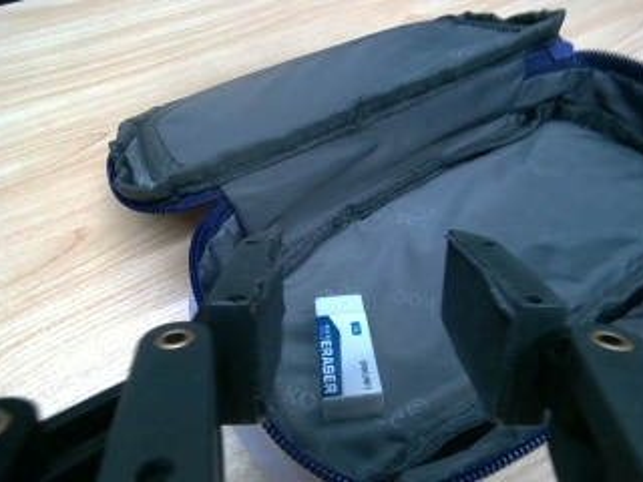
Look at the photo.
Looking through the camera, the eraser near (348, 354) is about 0.141 m away.
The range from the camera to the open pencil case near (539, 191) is 0.195 m.
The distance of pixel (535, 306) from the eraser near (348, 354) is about 0.079 m.
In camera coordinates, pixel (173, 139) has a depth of 0.188 m.
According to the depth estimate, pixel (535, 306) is 0.072 m from the camera.
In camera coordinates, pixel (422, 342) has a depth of 0.158 m.
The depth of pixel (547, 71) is 0.207 m.
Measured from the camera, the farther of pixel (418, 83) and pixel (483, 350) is pixel (418, 83).
